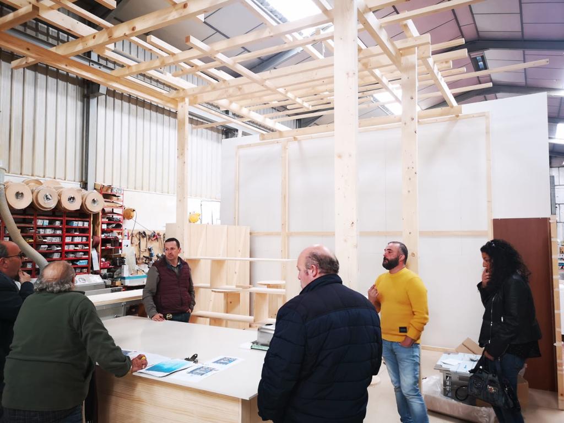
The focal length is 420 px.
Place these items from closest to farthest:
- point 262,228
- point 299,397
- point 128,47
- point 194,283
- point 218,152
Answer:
point 299,397, point 194,283, point 262,228, point 128,47, point 218,152

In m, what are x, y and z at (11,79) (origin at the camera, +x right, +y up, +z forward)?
(-5.24, 2.56, 8.12)

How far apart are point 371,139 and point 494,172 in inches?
80.4

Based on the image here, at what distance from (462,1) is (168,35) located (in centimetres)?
802

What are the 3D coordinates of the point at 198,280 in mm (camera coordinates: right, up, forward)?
(-1194, -989, 6008)

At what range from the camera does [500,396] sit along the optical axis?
340 cm

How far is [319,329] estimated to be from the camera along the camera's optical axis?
2020mm

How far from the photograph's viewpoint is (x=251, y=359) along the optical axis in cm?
320

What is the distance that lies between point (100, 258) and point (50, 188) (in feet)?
6.74

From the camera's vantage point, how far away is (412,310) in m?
3.65

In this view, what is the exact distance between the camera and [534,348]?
3.40m

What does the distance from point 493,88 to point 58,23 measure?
41.6ft

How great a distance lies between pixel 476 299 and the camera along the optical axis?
6.34 meters

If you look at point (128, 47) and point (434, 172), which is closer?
point (434, 172)

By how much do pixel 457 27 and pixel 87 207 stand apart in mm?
9312

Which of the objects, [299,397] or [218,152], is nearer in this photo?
[299,397]

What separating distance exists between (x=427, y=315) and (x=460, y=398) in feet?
4.65

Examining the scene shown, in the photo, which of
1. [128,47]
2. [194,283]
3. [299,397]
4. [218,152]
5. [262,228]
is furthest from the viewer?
[218,152]

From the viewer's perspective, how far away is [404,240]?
4.53m

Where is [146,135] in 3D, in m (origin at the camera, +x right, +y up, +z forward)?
(-3.57, 2.00, 11.10)

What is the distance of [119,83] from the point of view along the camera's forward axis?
18.1ft

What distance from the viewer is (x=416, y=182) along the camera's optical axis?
4.52 metres

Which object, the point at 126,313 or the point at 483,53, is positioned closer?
the point at 126,313
